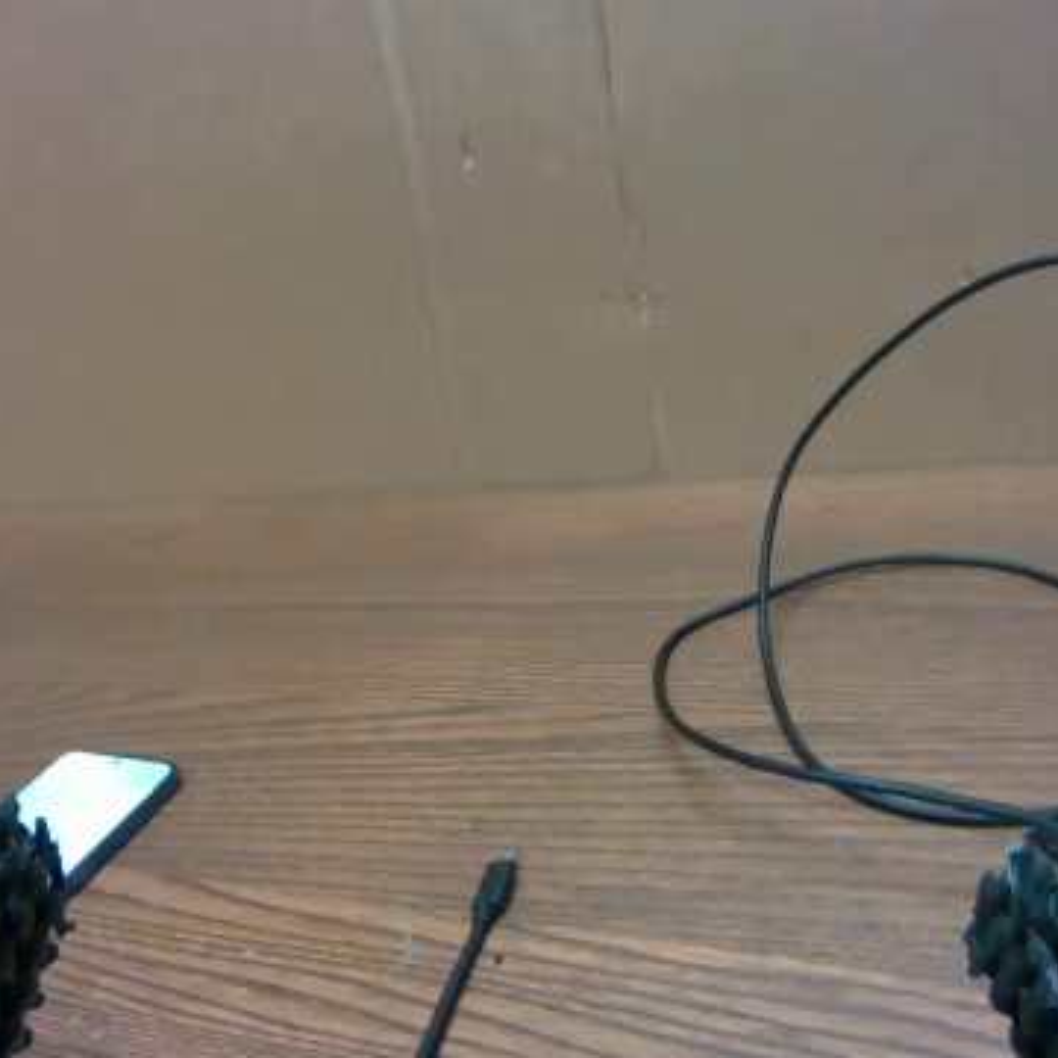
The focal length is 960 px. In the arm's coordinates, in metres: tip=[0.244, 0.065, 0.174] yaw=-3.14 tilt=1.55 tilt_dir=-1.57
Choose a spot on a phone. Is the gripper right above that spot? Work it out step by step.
Phone: pixel (98, 794)
Where the gripper would land: below the image
Error right in the image ≈ -0.241 m
Error up in the image ≈ 0.264 m
Image right, in the arm's axes = (cos(yaw), sin(yaw)) = (cos(-3.14), sin(-3.14)) = (-1.000, -0.002)
Image up, in the arm's axes = (-sin(yaw), cos(yaw)) = (0.002, -1.000)
Move = error right × image right + error up × image up = -0.241 × (-1.000, -0.002) + 0.264 × (0.002, -1.000) = (0.242, -0.264) m
Goal = tip + move = (0.244, 0.065) + (0.242, -0.264) = (0.486, -0.199) m
Length of the move = √(0.242² + (-0.264)²) = 0.358 m
Lined up (within 0.02 m)? 0.358 ≥ 0.02, so no
